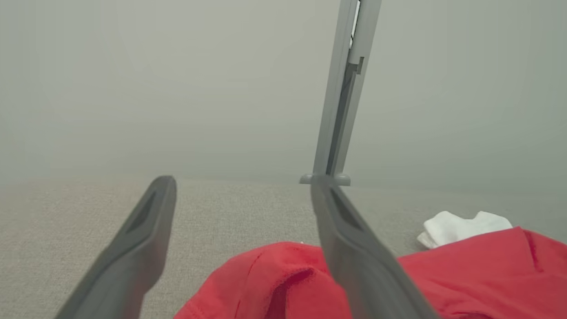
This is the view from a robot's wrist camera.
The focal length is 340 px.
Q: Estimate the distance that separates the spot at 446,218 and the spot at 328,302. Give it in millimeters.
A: 219 mm.
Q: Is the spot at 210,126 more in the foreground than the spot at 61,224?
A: No.
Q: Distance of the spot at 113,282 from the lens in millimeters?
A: 65 mm.
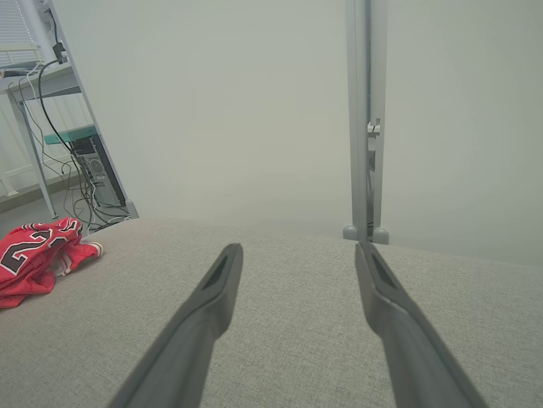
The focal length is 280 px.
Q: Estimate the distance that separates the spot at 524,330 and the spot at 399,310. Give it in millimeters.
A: 258 mm.
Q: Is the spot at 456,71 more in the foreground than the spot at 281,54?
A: Yes.
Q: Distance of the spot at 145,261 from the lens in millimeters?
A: 439 mm.
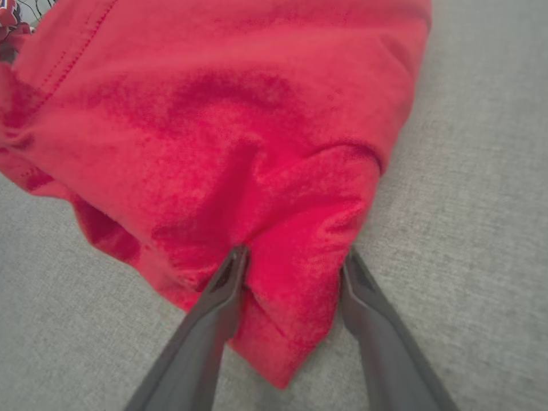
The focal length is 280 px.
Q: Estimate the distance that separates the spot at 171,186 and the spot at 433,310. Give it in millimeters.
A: 96 mm.
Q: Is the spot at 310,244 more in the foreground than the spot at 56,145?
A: Yes.
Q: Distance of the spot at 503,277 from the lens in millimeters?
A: 78 mm.
